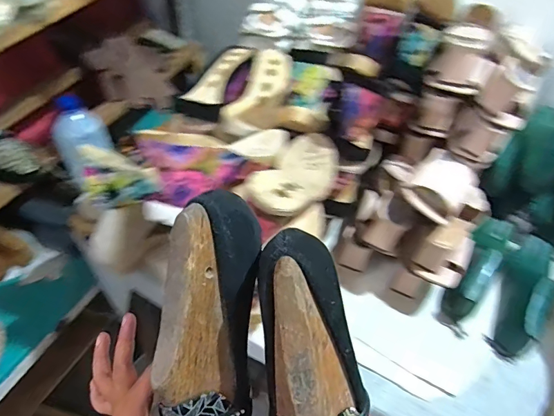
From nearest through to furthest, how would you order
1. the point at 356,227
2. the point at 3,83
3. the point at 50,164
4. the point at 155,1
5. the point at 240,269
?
the point at 240,269 → the point at 356,227 → the point at 50,164 → the point at 3,83 → the point at 155,1

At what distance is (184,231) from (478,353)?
60.2 cm

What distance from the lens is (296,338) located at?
0.27m

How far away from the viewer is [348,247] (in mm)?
729

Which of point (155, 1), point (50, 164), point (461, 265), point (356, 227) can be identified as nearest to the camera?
point (461, 265)

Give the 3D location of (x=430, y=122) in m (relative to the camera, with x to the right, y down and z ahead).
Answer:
(0.276, -0.148, 0.752)

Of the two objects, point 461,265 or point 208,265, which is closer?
point 208,265

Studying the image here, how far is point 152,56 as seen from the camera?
41.96 inches

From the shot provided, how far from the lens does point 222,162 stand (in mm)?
532

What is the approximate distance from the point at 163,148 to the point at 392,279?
0.47 m

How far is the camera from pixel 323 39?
78.7cm

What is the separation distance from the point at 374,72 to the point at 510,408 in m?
0.61

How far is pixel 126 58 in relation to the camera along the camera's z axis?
1.01 metres

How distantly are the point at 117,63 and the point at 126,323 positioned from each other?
0.80 metres

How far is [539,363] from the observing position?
635 mm

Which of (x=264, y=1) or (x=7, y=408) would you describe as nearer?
(x=264, y=1)

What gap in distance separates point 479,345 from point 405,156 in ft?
1.23

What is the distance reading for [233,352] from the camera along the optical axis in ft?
1.01

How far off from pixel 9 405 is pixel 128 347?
939 mm

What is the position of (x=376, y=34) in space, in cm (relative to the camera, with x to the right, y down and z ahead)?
(16.8, -28.6, 72.7)

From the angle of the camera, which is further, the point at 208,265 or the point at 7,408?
the point at 7,408

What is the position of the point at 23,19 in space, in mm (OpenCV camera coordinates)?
(-374, -274, 646)

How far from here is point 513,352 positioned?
0.67 meters
